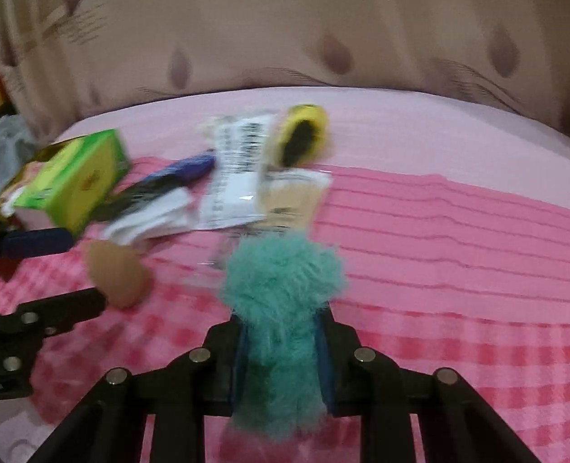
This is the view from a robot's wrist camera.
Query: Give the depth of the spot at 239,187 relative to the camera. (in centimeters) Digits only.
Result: 20.8
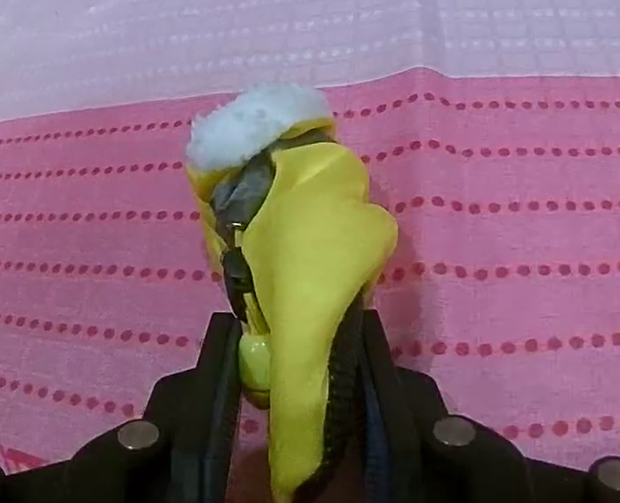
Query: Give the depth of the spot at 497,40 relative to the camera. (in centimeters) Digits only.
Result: 17.4
